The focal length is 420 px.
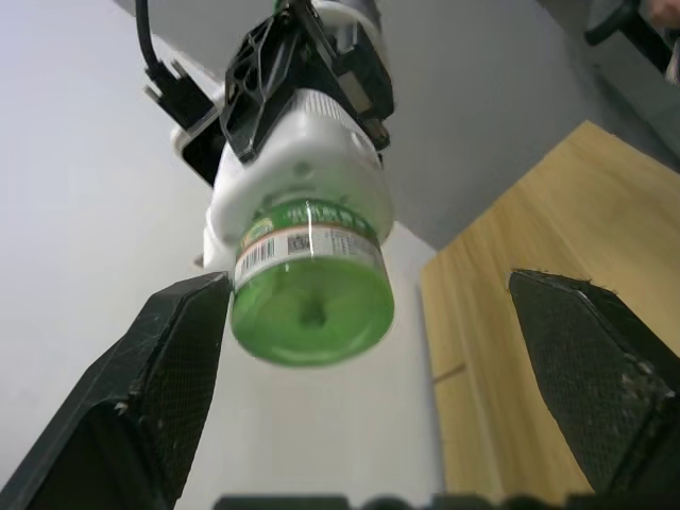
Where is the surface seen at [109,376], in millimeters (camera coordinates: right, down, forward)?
(-35, 18, 62)

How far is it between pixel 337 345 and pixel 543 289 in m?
0.051

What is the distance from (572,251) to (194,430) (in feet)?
1.345

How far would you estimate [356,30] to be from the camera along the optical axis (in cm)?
16.6

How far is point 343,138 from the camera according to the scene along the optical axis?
11.4cm

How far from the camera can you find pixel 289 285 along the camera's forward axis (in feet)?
0.313

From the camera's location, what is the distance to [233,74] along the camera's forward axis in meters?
0.136

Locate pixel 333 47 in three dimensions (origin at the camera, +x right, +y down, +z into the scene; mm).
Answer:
(-3, -81, 162)

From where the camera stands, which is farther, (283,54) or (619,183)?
(619,183)

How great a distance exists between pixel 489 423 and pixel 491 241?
244 mm

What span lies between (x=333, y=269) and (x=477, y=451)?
1.071 ft

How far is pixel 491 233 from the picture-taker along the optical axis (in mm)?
541

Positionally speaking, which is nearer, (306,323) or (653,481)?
(653,481)

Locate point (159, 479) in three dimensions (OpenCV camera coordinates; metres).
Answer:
(-0.028, 0.036, 0.065)

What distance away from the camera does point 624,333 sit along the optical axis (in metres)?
0.067

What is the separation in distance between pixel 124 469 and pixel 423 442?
37.7 centimetres

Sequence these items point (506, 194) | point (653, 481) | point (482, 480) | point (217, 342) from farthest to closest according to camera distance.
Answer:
point (506, 194) → point (482, 480) → point (217, 342) → point (653, 481)

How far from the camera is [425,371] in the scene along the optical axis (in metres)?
0.476

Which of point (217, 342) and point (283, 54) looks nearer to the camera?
point (217, 342)

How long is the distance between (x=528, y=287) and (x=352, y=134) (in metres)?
0.063

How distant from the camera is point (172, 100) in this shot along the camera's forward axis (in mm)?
183

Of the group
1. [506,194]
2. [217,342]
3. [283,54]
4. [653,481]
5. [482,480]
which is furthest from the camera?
[506,194]

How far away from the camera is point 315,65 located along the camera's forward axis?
143mm
